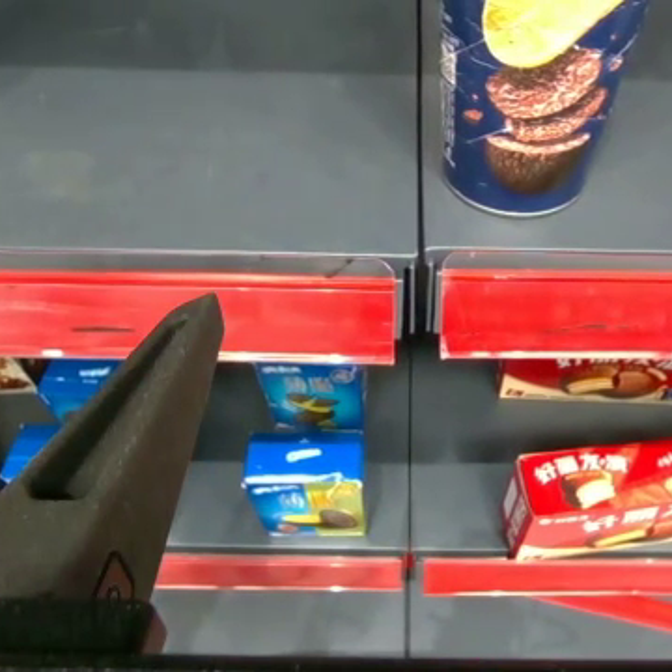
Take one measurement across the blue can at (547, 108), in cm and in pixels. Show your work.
True size ≈ 7.1 cm
Opposite edges: (443, 108), (609, 108)
Size in the image = 609 - 443 = 166 px
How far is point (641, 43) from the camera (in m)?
0.367
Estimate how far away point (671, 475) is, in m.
0.520
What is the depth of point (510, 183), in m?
0.275
